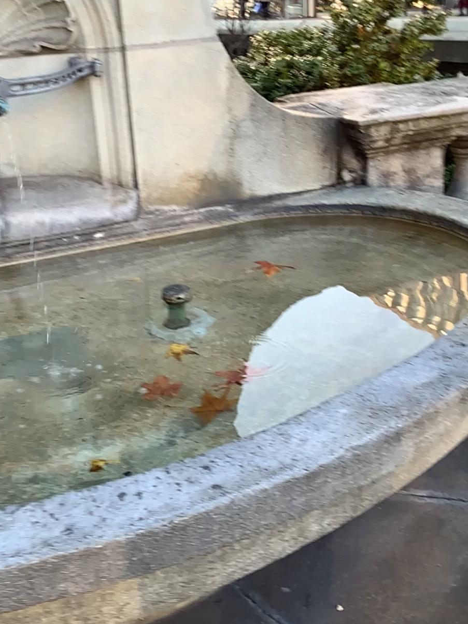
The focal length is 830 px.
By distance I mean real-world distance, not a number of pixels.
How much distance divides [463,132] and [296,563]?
65.5 inches

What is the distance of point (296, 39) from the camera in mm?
4429

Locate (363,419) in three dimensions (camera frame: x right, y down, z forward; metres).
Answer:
(0.24, 0.20, 1.55)

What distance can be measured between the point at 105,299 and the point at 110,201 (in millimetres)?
316

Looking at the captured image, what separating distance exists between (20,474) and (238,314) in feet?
3.52

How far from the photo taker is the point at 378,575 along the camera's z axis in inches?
89.8

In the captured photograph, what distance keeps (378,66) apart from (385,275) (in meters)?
1.48

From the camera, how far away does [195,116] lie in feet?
8.66

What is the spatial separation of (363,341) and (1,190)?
1323 mm

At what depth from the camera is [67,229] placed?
2.59 meters

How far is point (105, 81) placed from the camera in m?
2.53

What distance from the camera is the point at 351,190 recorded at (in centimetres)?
285

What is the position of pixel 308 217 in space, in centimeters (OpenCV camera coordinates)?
(26, -33, 286)

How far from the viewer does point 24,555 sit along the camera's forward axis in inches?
49.7

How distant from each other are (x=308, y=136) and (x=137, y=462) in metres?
1.64

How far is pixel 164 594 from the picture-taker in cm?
148

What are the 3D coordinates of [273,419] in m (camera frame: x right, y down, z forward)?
(0.08, 0.22, 1.70)

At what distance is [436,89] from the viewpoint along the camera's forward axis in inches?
125
